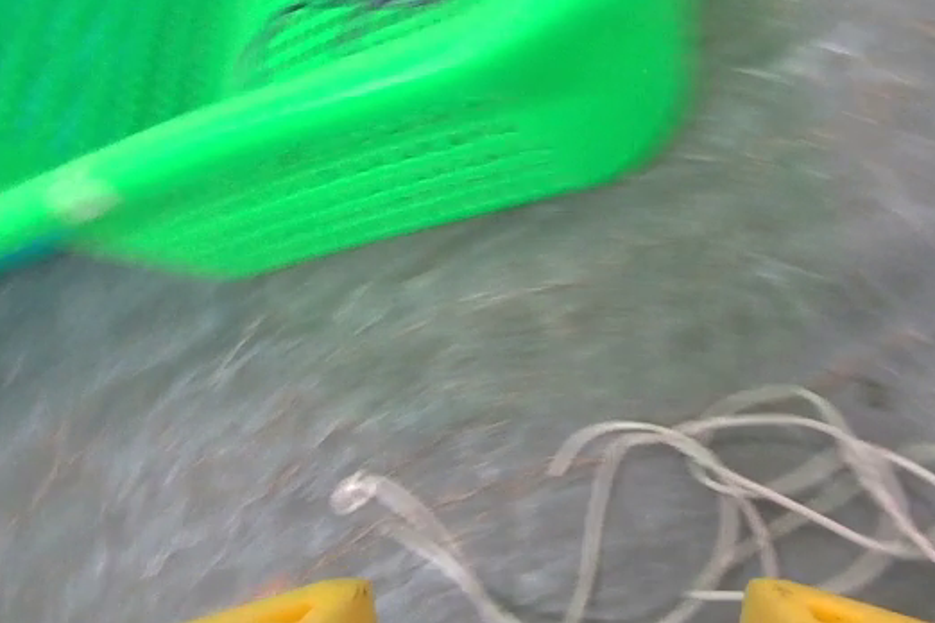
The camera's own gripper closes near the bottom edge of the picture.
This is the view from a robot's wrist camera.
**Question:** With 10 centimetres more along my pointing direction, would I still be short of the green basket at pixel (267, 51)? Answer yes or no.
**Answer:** yes

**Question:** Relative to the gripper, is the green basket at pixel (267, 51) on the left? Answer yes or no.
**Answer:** yes

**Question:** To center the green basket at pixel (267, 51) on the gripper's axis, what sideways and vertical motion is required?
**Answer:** left 12.5 centimetres, up 5.7 centimetres

